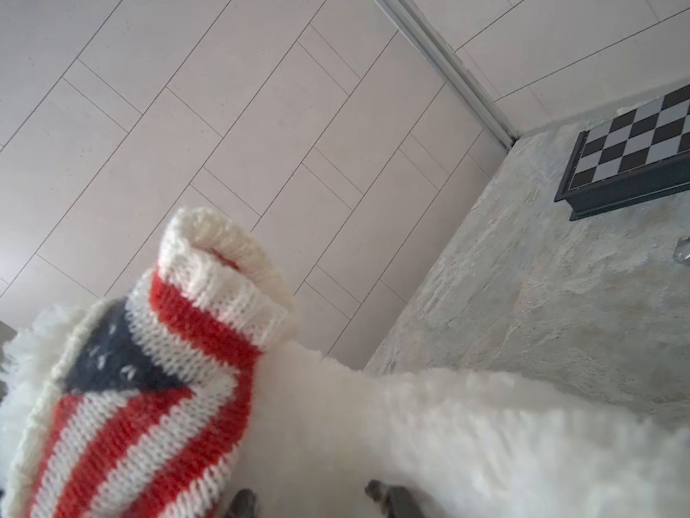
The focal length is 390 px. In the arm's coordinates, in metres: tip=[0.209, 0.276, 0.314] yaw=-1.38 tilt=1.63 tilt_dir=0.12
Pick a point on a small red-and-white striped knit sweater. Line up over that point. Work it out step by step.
Small red-and-white striped knit sweater: at (119, 474)
Spot straight below the gripper: (309, 512)
Offset right in the picture ≈ -0.019 m
Offset up in the picture ≈ 0.000 m
Picture right, in the arm's axes = (cos(yaw), sin(yaw)) = (cos(-1.38), sin(-1.38)) = (0.190, -0.982)
Picture up, in the arm's axes = (-sin(yaw), cos(yaw)) = (0.982, 0.190)
Move = offset right * picture right + offset up * picture up = -0.019 * (0.190, -0.982) + 0.000 * (0.982, 0.190) = (-0.004, 0.019) m
Goal = tip + move = (0.209, 0.276) + (-0.004, 0.019) = (0.205, 0.295) m
Length of the move = sqrt((-0.004)^2 + 0.019^2) = 0.019 m
Lined up before the move (within 0.02 m)? 0.019 < 0.02, so yes
